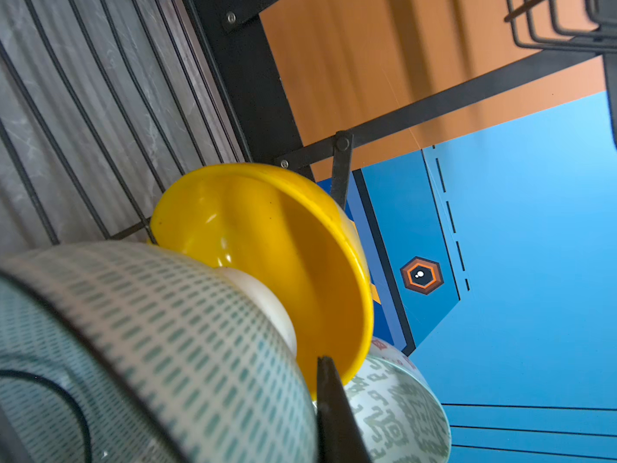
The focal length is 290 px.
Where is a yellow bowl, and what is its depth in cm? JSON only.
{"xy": [249, 218], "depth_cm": 15.9}
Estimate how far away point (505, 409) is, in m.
0.363
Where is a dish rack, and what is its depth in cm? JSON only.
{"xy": [206, 9], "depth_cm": 19.9}
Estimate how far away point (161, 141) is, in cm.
18.2
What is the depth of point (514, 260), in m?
0.302
